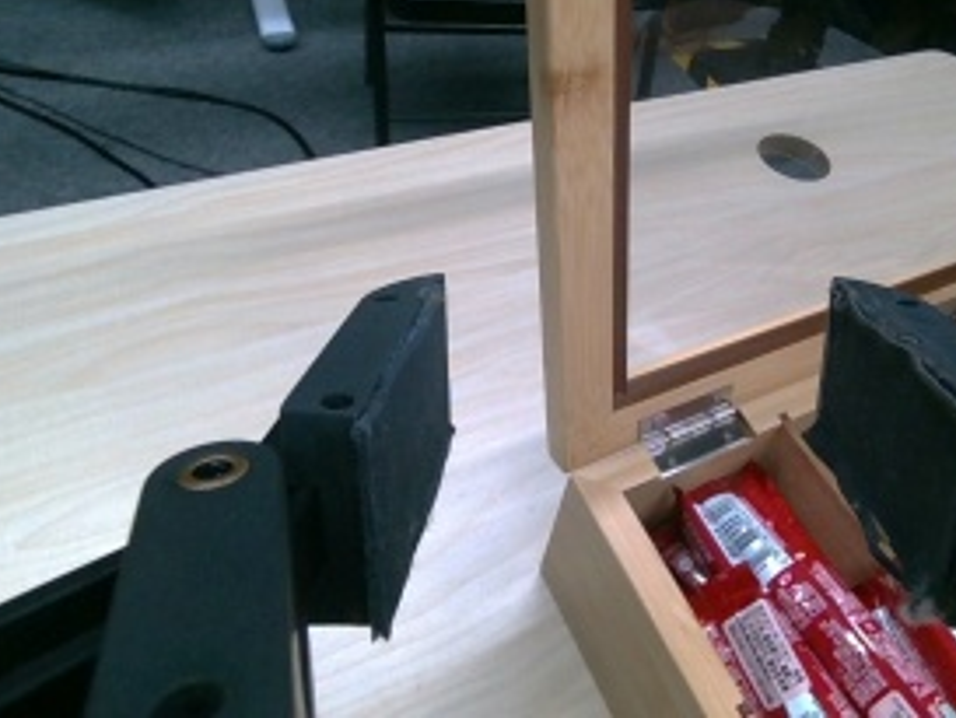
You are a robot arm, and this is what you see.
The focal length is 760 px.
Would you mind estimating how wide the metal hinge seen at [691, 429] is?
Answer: 1.8 cm.
